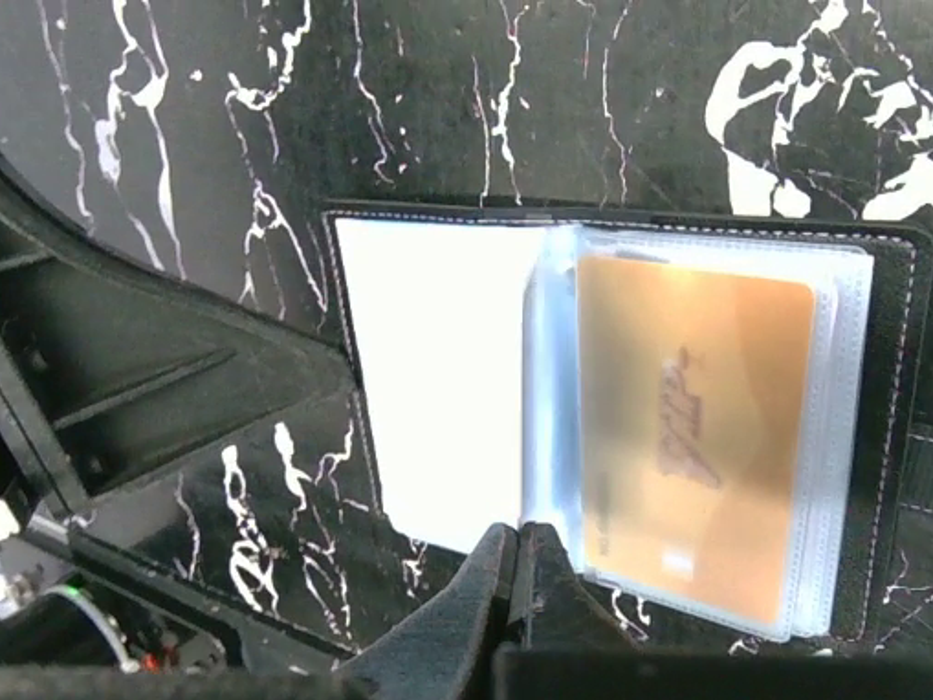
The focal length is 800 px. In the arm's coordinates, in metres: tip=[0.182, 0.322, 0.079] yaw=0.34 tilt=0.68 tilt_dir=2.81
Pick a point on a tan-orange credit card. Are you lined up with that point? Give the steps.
Tan-orange credit card: at (697, 338)
Where the gripper would land, going straight down: (651, 429)
Gap right in the picture ≈ 0.009 m
Gap up in the picture ≈ 0.025 m
Picture right, in the arm's axes = (cos(yaw), sin(yaw)) = (cos(0.34), sin(0.34)) = (0.943, 0.333)
Picture up, in the arm's axes = (-sin(yaw), cos(yaw)) = (-0.333, 0.943)
Move = gap right × picture right + gap up × picture up = 0.009 × (0.943, 0.333) + 0.025 × (-0.333, 0.943) = (0.000, 0.027) m
New position = tip + move = (0.182, 0.322) + (0.000, 0.027) = (0.182, 0.349) m
Length of the move = √(0.000² + 0.027²) = 0.027 m
Lined up (within 0.02 m)? 0.027 ≥ 0.02, so no
